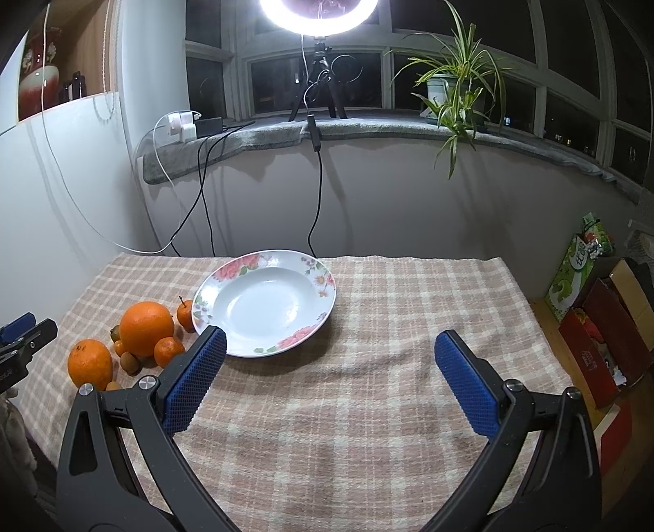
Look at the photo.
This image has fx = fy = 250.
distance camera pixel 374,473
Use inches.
About 5.8 inches.
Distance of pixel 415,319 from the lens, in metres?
About 0.284 metres.
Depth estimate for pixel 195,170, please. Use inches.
About 18.7 inches.
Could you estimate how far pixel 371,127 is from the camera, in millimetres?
About 401 millimetres.
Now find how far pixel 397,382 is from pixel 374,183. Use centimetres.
About 36.6 centimetres.
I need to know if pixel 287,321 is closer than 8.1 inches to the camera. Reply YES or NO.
NO.
